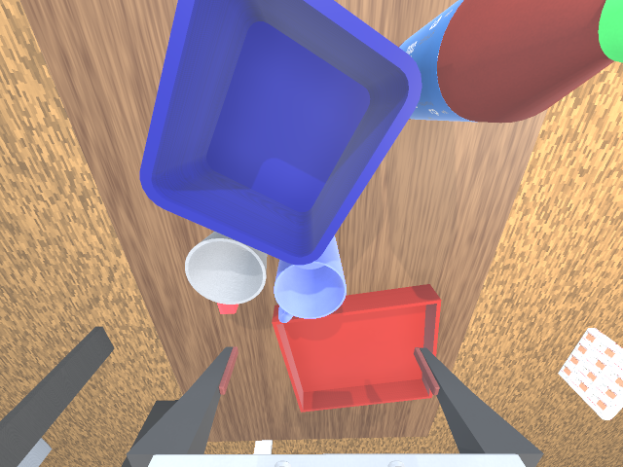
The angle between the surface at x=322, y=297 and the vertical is 0 deg.
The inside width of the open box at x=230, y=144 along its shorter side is 12.8cm.
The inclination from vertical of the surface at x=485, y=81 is 29 deg.
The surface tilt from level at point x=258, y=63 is 0 deg.
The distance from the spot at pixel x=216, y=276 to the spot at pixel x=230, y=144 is 14.3cm.
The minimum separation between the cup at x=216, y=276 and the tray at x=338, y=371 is 9.2cm.
